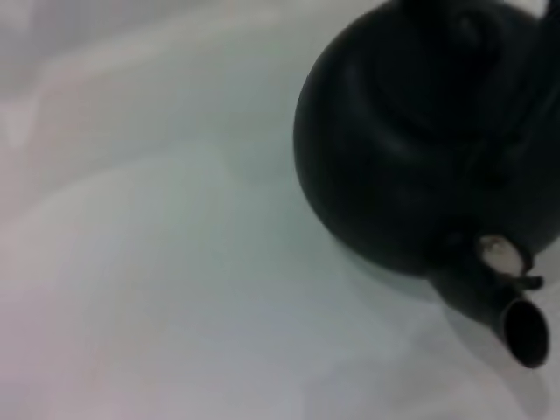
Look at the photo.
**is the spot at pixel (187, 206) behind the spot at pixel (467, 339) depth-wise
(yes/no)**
Yes

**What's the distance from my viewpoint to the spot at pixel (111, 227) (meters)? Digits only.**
0.260

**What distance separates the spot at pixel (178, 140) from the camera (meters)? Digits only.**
0.283

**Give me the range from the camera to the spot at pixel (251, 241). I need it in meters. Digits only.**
0.254

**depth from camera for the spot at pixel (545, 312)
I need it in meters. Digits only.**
0.234

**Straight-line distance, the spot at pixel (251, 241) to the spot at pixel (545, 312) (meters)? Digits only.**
0.135

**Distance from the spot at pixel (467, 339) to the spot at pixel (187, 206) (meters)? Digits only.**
0.144

